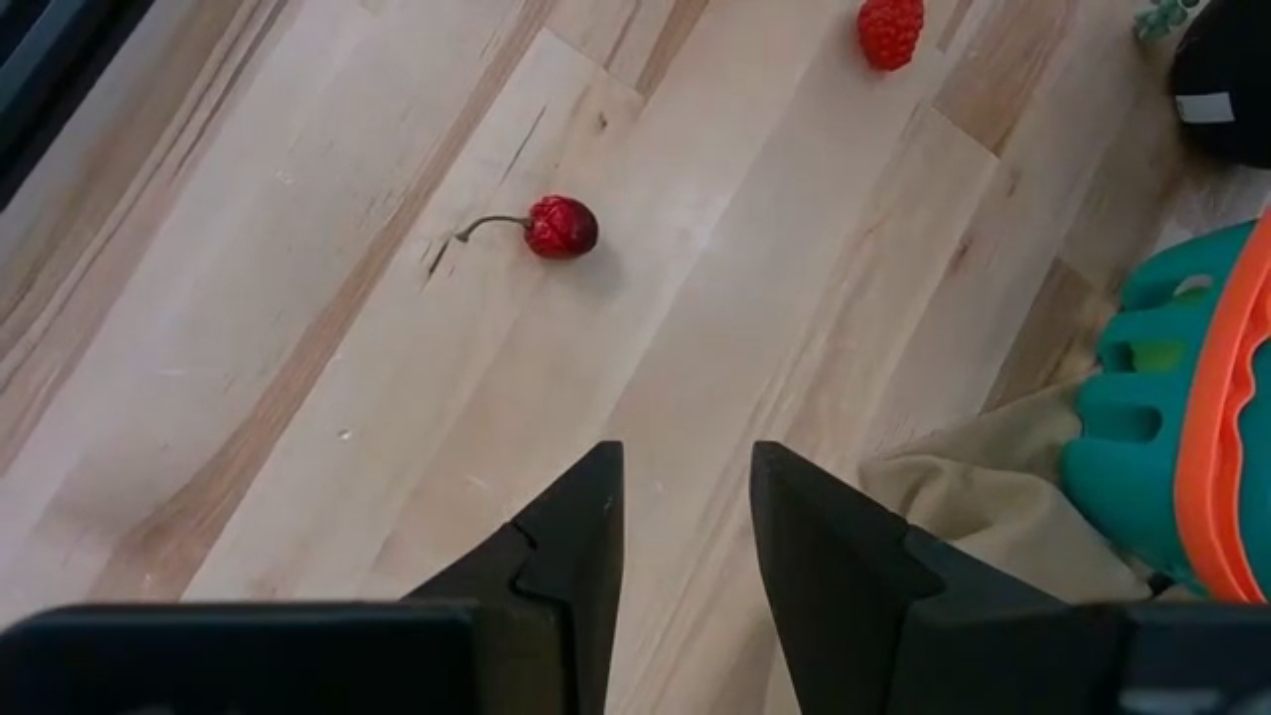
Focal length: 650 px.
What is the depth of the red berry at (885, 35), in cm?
22.8
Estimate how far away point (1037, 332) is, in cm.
26.9
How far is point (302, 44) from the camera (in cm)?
19.8
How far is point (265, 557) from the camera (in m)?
0.196
